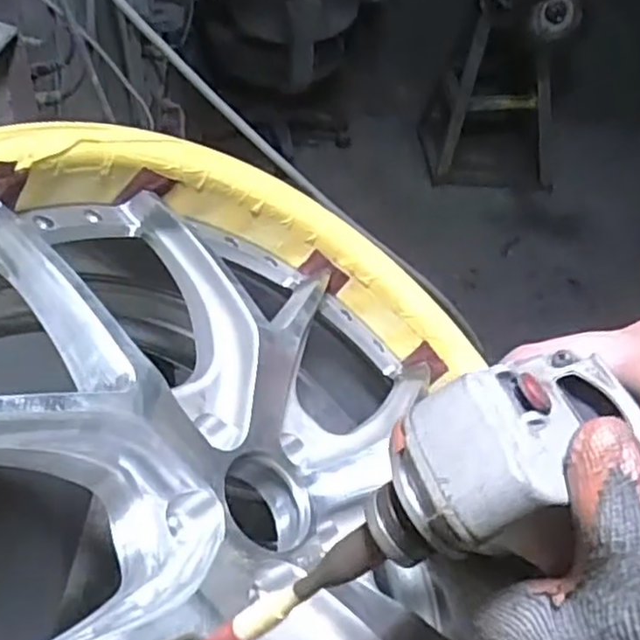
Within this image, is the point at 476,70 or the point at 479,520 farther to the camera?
the point at 476,70

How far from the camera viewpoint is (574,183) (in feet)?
6.476

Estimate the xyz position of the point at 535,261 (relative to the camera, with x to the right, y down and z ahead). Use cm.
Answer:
(60.3, -16.5, 191.7)

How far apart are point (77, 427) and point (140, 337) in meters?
0.283

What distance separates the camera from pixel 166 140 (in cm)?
48.3

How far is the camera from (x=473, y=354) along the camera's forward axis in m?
0.583

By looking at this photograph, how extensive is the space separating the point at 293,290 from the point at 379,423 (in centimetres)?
13.6

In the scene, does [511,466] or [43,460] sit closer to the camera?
[511,466]

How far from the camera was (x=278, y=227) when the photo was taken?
559 millimetres

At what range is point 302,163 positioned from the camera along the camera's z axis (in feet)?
7.058

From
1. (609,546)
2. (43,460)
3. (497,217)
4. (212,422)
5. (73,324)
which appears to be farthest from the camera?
(497,217)

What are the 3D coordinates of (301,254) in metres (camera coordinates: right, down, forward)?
(-0.016, -0.055, 0.578)

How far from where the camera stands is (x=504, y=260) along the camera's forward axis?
1.909 meters

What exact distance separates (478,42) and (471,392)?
1806 mm

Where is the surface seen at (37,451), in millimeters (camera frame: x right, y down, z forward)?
(-133, 61, 329)

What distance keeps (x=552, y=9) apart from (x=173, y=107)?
897mm

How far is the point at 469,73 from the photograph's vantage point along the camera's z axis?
6.354 feet

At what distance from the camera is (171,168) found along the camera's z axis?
1.609 feet

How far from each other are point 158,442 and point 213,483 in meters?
0.045

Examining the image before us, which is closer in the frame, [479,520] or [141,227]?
[479,520]

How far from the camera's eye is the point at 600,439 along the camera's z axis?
22.0cm

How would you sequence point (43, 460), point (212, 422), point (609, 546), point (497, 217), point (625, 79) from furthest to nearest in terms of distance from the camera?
point (497, 217)
point (625, 79)
point (212, 422)
point (43, 460)
point (609, 546)

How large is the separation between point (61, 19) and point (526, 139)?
5.136 ft
